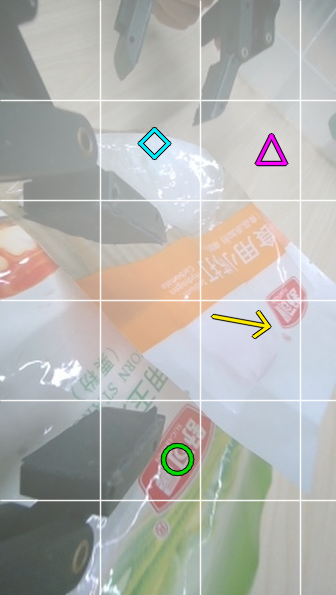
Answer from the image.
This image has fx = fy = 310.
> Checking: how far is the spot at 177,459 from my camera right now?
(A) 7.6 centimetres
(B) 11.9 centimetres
B
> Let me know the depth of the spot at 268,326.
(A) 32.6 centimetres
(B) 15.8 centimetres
B
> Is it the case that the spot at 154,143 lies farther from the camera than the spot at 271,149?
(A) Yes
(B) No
B
